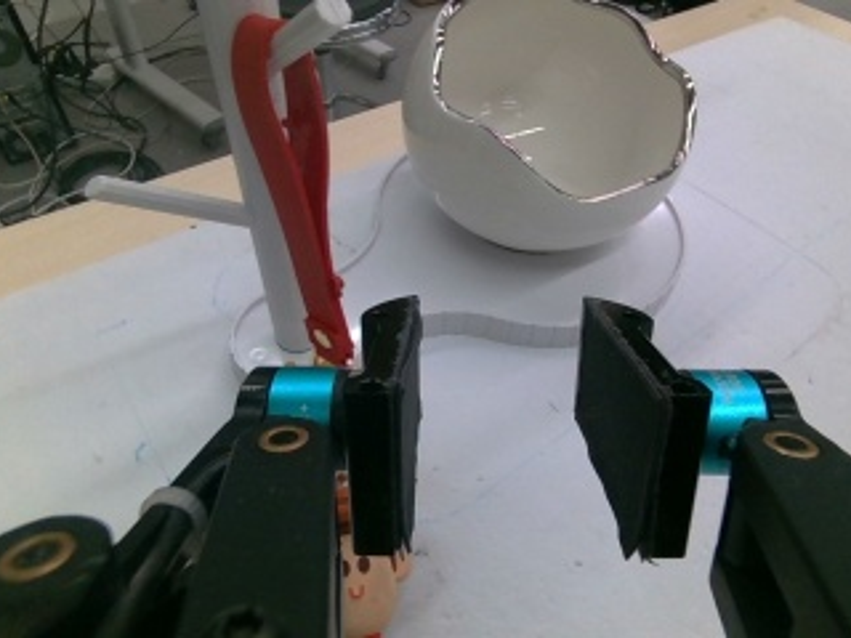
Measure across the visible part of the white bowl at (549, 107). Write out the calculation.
Physical size ≈ 13.2 cm
Edges: (405, 126), (692, 126)
Apparent size = 692 - 405 = 287 px
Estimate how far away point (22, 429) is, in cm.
22.5
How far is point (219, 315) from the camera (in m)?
0.269
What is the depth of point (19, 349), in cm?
24.8
